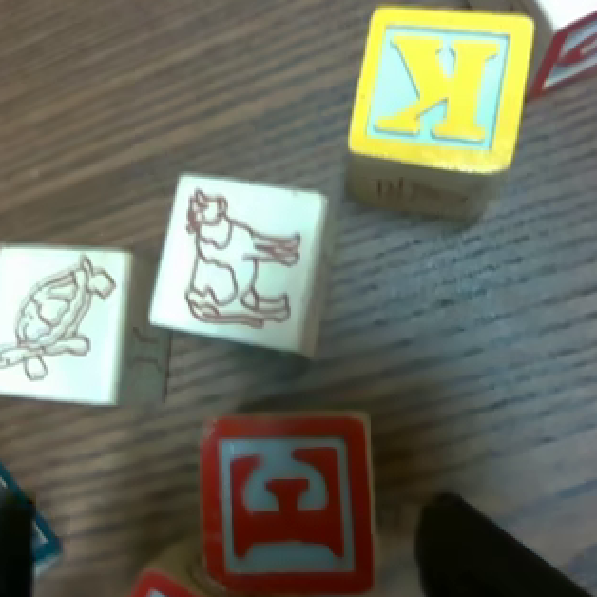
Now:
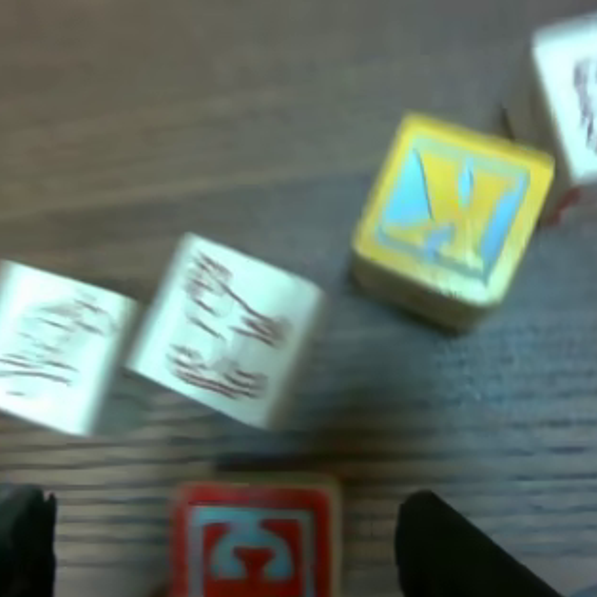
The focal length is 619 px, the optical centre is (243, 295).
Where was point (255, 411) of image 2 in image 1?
[284, 334]
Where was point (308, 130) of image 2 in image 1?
[271, 58]
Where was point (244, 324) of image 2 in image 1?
[254, 249]
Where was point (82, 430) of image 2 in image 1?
[112, 398]
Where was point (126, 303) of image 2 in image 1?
[126, 258]
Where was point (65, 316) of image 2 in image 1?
[67, 287]
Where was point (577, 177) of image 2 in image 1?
[556, 26]
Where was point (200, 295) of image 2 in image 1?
[204, 232]
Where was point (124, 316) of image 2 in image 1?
[128, 272]
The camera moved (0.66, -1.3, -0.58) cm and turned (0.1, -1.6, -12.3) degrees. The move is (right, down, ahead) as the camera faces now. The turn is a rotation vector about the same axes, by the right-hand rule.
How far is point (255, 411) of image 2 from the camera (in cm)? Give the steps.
Match in image 1: (284, 334)
Lens distortion: small
Corrected for the turn = (284, 334) rotated by (-0.1, 1.6, 12.3) degrees = (292, 345)
Shift in y = 345 − 411 = -66 px
Pixels from centre = 345 − 295 = 50 px
Depth = (focal length × move down − pixels from centre × move ahead) ÷ shift = (619 × (-1.3) − 50 × (-0.58)) ÷ (-66) = (-804.7 − (-29)) ÷ (-66) = -775.7 ÷ (-66) = 11.8 cm
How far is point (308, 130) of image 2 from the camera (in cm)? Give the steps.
Match in image 1: (271, 58)
Lens distortion: small
Corrected for the turn = (271, 58) rotated by (-0.1, 1.6, 12.3) degrees = (338, 72)
Shift in y = 72 − 130 = -58 px
Pixels from centre = 72 − 295 = -223 px
Depth = (focal length × move down − pixels from centre × move ahead) ÷ shift = (619 × (-1.3) − (-223) × (-0.58)) ÷ (-58) = (-804.7 − 129.34) ÷ (-58) = -934.04 ÷ (-58) = 16.1 cm
